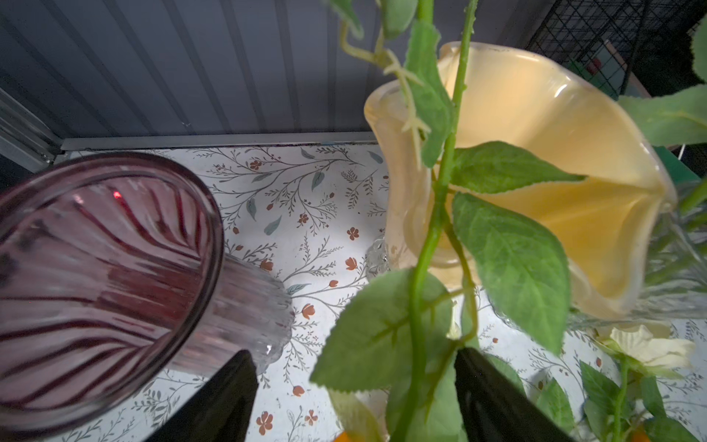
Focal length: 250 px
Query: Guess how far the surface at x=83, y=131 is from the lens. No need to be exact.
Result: 38 centimeters
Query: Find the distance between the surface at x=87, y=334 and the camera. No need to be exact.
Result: 11 centimeters
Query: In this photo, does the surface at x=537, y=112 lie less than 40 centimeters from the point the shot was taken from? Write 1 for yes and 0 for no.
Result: 1
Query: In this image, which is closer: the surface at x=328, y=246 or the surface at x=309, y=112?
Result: the surface at x=328, y=246
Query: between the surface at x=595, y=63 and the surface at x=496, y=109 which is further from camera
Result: the surface at x=595, y=63
